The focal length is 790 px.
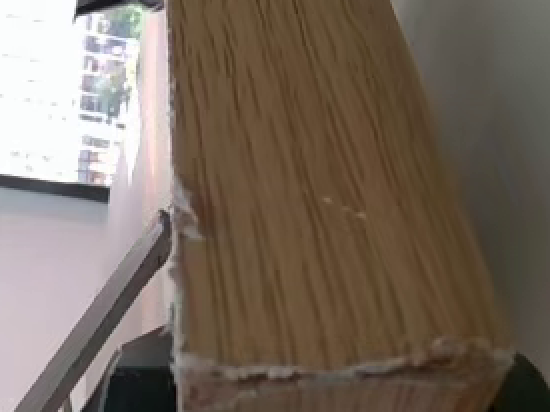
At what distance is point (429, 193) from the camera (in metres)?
0.077

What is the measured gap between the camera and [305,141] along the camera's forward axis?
0.080m

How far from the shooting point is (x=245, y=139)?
7.9 centimetres

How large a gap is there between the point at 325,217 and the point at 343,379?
17 mm

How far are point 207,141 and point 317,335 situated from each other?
2.4cm

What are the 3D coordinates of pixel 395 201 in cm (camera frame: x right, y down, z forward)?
(1.1, 0.0, 7.6)

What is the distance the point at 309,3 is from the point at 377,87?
0.056 feet

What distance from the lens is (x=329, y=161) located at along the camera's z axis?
7.9cm

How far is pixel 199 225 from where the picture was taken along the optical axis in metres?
0.070

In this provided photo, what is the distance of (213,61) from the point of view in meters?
0.087

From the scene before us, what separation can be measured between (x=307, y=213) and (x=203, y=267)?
0.039ft

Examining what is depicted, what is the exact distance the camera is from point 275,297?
66 mm

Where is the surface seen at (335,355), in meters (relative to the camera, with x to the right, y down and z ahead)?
(0.005, 0.012, 0.063)

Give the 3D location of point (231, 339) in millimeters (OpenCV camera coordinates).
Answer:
(-4, 11, 62)

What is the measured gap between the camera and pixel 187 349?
61 mm

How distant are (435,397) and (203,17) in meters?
0.051

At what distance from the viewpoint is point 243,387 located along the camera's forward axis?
6.1 centimetres
